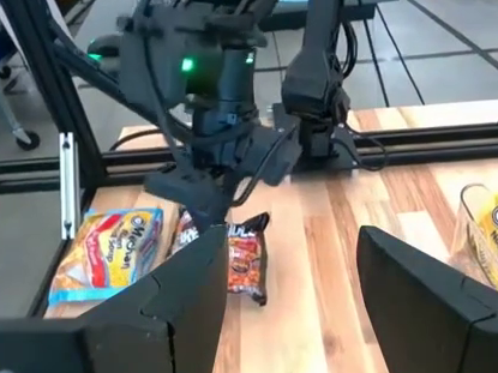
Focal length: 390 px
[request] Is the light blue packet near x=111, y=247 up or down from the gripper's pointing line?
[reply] down
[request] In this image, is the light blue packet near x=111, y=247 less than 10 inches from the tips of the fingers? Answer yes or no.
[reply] no
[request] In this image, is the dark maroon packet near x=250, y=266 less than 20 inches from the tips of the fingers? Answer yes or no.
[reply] yes
